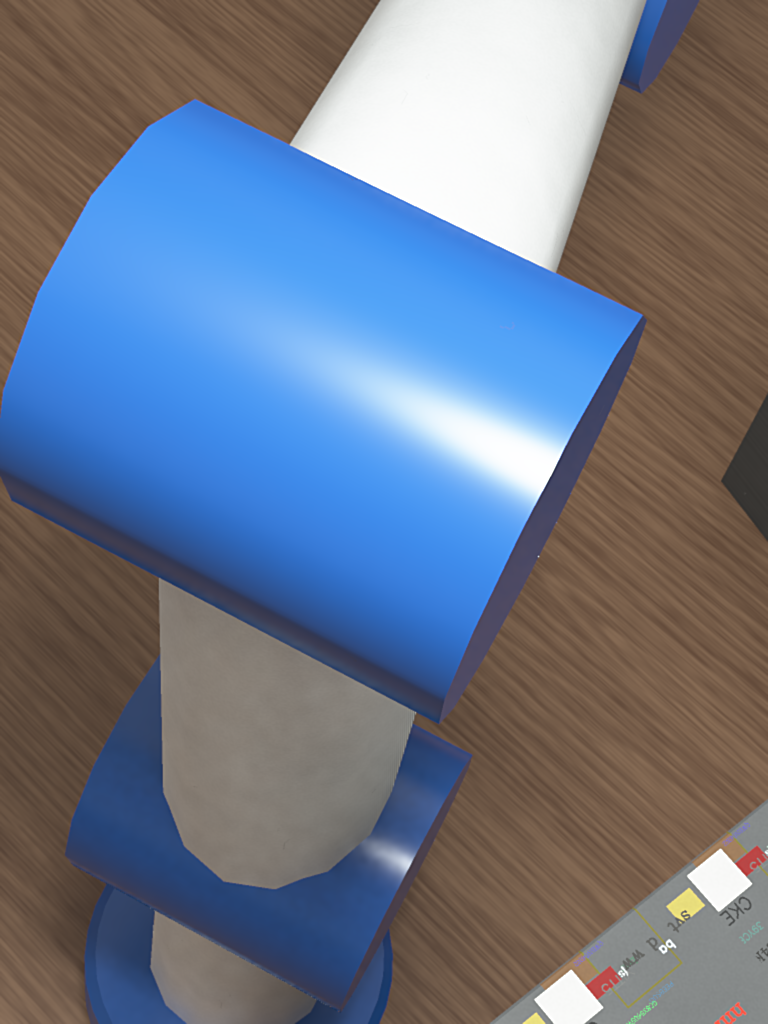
- please estimate depth for the point at 690,84
[A] 544 mm
[B] 1033 mm
- B
- Do you think the point at 599,150 or the point at 25,541 is closer to the camera?
[A] the point at 599,150
[B] the point at 25,541
- B
- Check if the point at 173,957 is closer to camera than the point at 332,334.
[A] Yes
[B] No
- B
- Can you tell if the point at 370,1000 is more than 550 mm away from the camera?
[A] No
[B] Yes
- B
